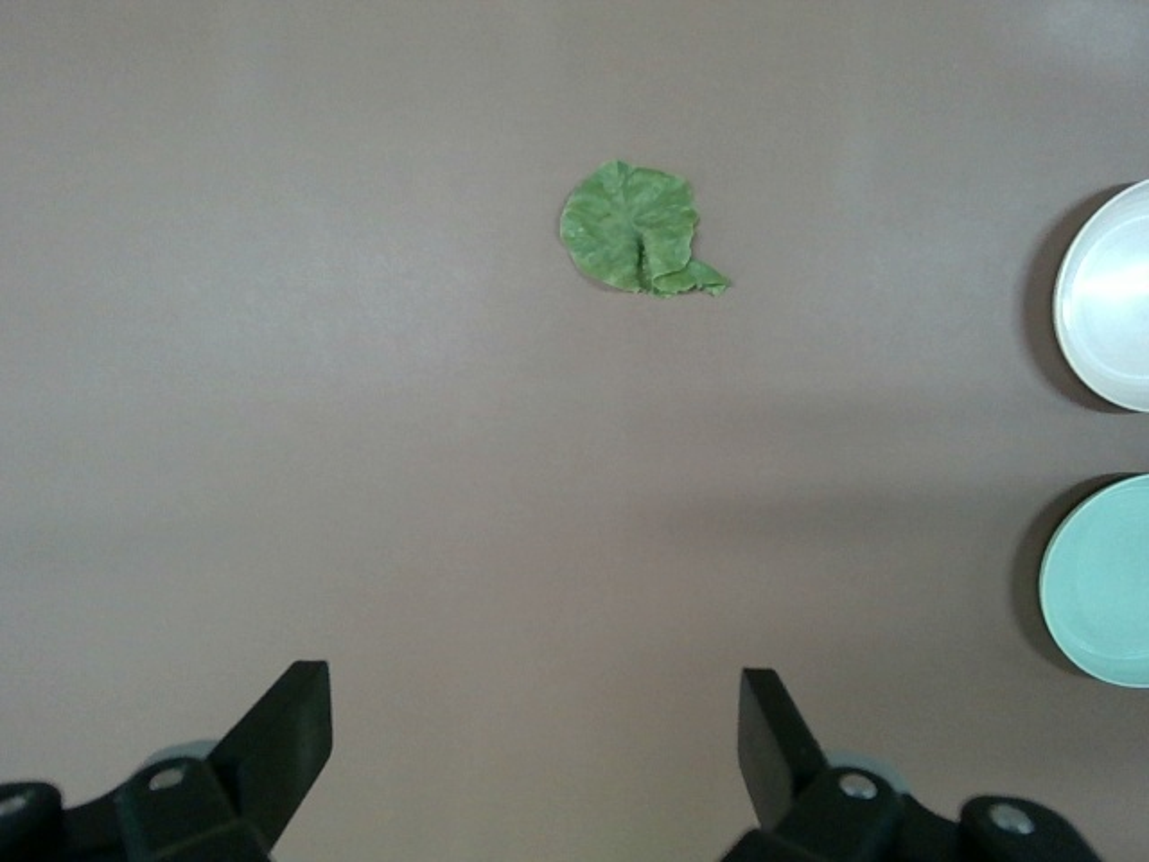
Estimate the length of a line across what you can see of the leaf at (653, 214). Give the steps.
Real size: about 10.2 cm
Edges: (634, 291), (664, 172)
Size in pixels = sqrt((664 - 634)^2 + (291 - 172)^2) = 123 px
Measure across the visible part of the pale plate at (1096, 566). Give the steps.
Real size: about 16.7 cm
Edges: (1094, 494), (1094, 676)
Size in pixels = 676 - 494 = 182 px
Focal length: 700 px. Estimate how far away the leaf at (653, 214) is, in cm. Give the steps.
Distance from the camera = focal length * real size / size in pixels = 700 * 10.2 / 123 = 58.0 cm
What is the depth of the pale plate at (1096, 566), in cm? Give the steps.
Distance from the camera = focal length * real size / size in pixels = 700 * 16.7 / 182 = 64.2 cm
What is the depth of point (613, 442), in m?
0.620
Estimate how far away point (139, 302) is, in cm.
60.4
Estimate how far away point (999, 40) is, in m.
0.574
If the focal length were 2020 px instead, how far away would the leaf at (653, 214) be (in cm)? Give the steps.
Distance from the camera = focal length * real size / size in pixels = 2020 * 10.2 / 123 = 167.5 cm
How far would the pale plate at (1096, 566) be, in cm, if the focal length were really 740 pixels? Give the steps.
Distance from the camera = focal length * real size / size in pixels = 740 * 16.7 / 182 = 67.9 cm
